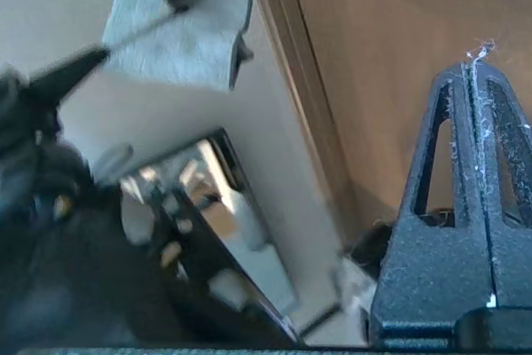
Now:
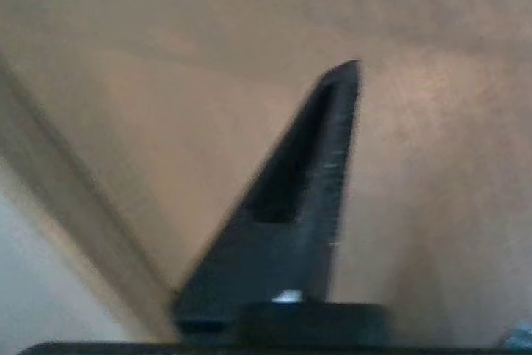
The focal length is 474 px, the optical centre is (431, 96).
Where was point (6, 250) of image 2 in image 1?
[267, 86]
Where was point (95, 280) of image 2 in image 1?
[302, 122]
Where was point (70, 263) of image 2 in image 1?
[293, 106]
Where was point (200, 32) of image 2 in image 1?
out of view
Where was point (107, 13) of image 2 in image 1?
out of view
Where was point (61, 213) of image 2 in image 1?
[296, 73]
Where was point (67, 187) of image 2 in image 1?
[303, 58]
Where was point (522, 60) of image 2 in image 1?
out of view
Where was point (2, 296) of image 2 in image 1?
[259, 112]
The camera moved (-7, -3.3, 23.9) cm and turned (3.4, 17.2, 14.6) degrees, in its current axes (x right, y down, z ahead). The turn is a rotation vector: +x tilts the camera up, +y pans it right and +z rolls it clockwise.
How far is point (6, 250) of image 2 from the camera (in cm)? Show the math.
Same point in image 1: (267, 86)
Lens distortion: too large to triangulate
Depth by eye ≈ 53.8 cm
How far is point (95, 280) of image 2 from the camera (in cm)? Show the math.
Same point in image 1: (302, 122)
Lens distortion: too large to triangulate
Depth by eye ≈ 61.6 cm
